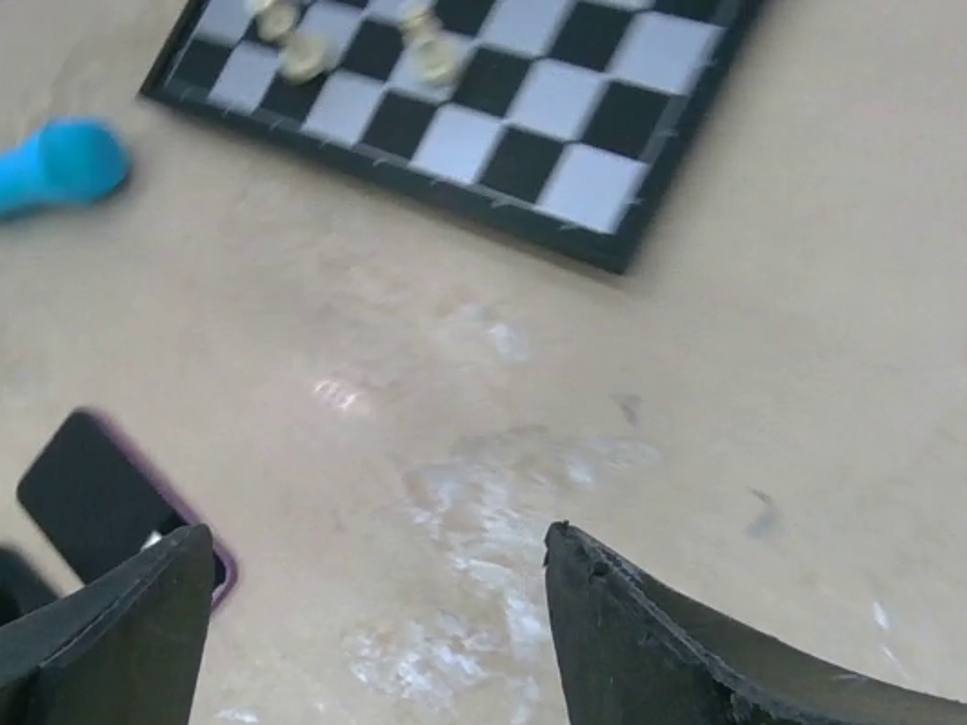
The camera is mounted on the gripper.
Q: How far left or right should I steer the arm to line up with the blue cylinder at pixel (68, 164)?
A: Left 17.8cm.
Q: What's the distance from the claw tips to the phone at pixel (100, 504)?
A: ~33.3cm.
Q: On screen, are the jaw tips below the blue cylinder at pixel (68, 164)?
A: Yes.
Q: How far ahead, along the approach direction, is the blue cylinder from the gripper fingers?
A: ~34.9cm.
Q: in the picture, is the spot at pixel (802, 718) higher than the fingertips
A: No.
